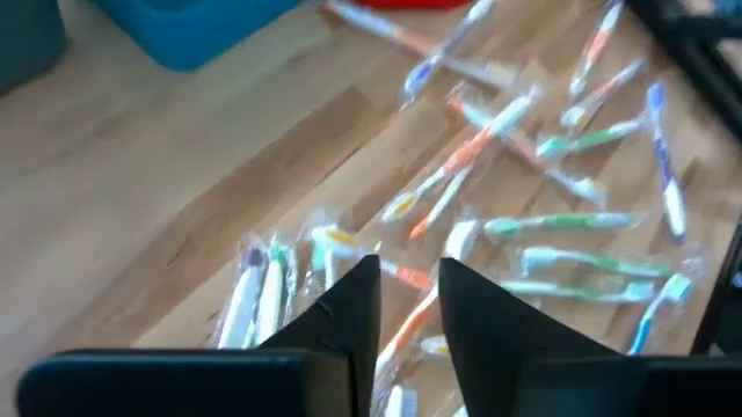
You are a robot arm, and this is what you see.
### Which way should I jog the tool to line it up with the blue-handled toothbrush near (674, 203), left or right?
(A) right
(B) left
A

### lateral delta fingertips to the teal bin near (31, 28)
(A) right by 19 cm
(B) left by 19 cm
B

### Give the along-axis distance from the fingertip plane to the blue-handled toothbrush near (674, 203).
(A) 29 cm
(B) 59 cm
A

